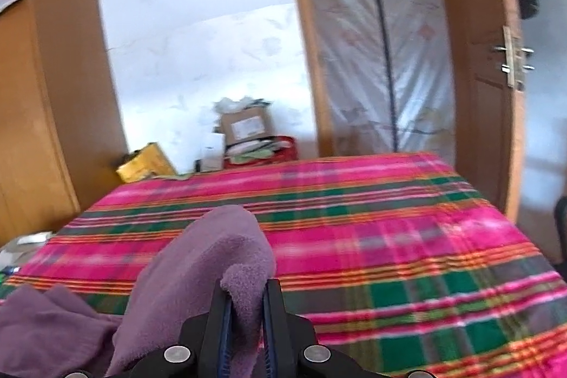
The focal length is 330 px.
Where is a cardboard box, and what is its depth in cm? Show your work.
Position in the image: (250, 124)
Opposite edges: (221, 130), (270, 119)
Size in the image = √((270 - 221)² + (130 - 119)²) = 50 px
Actual size ≈ 22.2 cm
Distance = focal length × actual size / size in the image = 330 × 22.2 / 50 = 146.5 cm
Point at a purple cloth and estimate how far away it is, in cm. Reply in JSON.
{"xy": [40, 336], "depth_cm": 26.7}
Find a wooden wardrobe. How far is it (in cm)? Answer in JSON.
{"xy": [34, 141], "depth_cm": 108.0}
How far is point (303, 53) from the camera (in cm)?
139.4
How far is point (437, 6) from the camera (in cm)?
141.7
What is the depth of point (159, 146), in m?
1.636
